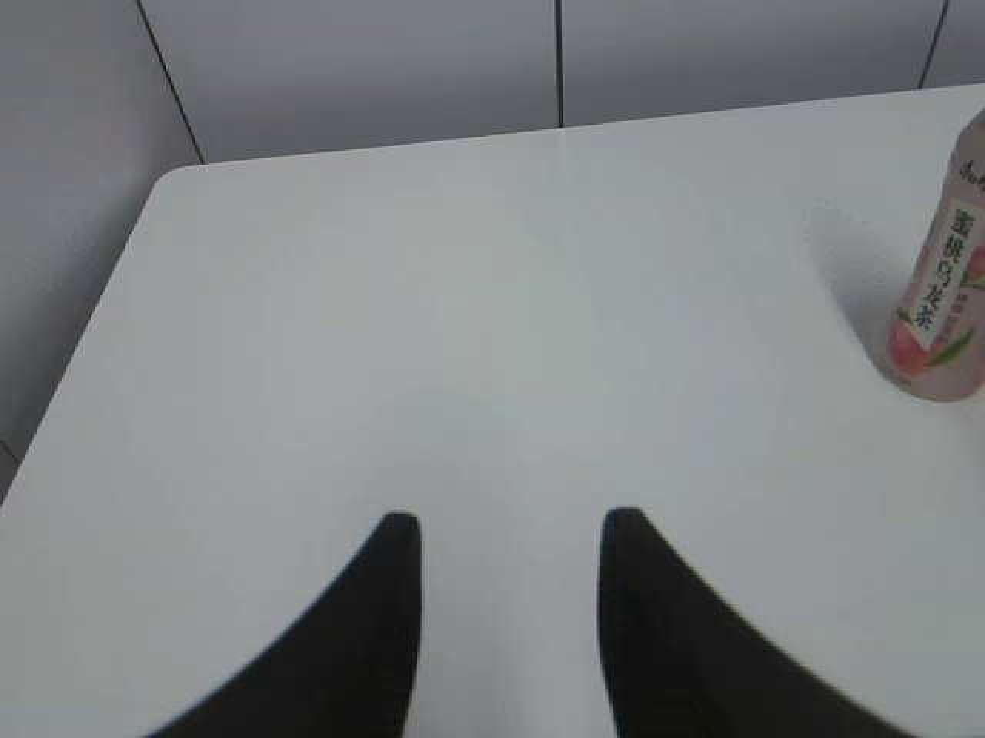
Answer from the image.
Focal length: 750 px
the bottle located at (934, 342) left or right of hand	right
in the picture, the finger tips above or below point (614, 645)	above
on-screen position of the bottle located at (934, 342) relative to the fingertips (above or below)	above
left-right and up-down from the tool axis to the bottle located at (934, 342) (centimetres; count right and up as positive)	[24.0, -7.5]
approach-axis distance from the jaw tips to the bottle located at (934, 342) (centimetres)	29.7
